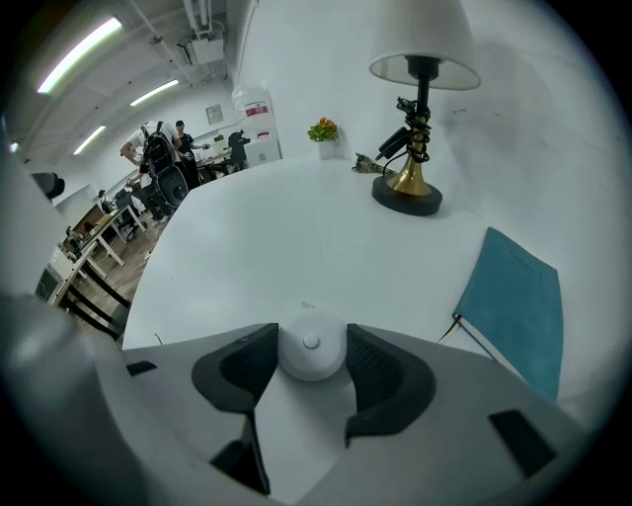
Q: How much farther from the camera is pixel (208, 185) than pixel (380, 123)?
[A] 14.8 inches [B] 7.5 inches
A: B
Q: So is pixel (339, 117) further from the camera than 9.9 inches, would you say?
[A] Yes [B] No
A: A
Q: Along the viewing direction, how far away is pixel (350, 280)?
[A] 3.7 inches [B] 8.5 inches [C] 5.6 inches
A: C
Q: Can you tell if pixel (414, 229) is closer to the camera than pixel (292, 326)?
[A] Yes [B] No
A: B
Q: i need the depth for pixel (371, 336)
[A] 1.8 inches [B] 2.9 inches [C] 0.7 inches [D] 1.1 inches
A: B
Q: How far apart, point to point, are pixel (371, 336) and pixel (350, 280)?
[A] 2.8 inches [B] 4.8 inches
A: A
